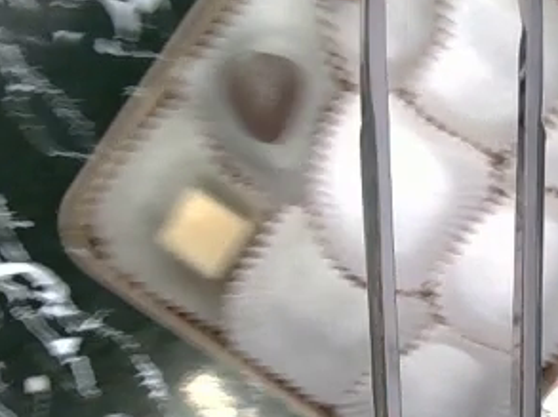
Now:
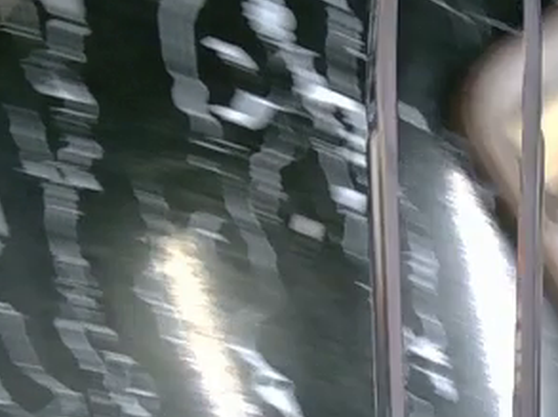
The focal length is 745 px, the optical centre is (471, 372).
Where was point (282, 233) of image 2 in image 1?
[16, 397]
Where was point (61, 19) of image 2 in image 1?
out of view
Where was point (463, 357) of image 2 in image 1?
out of view
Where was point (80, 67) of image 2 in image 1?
out of view
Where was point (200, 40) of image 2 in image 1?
out of view
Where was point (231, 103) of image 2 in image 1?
out of view
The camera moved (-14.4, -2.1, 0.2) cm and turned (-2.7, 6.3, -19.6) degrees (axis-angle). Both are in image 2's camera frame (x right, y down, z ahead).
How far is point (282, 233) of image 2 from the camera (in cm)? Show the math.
In image 1: (16, 397)
Lens distortion: small
Without the rotation = (16, 397) rotated by (2.7, -6.3, 19.6) degrees = (-80, 182)
Shift in x = -80 - 282 = -362 px
Pixels from centre = -80 - 471 = -551 px
Depth = (focal length * move right - pixels from centre * move ahead) / shift = (745 * (-14.4) - (-551) * 0.2) / (-362) = (-10728 - (-110.2)) / (-362) = -10617.8 / (-362) = 29.3 cm
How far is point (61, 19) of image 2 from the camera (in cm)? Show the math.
In image 1: out of view, so can't triangulate
Depth ~ 25.9 cm
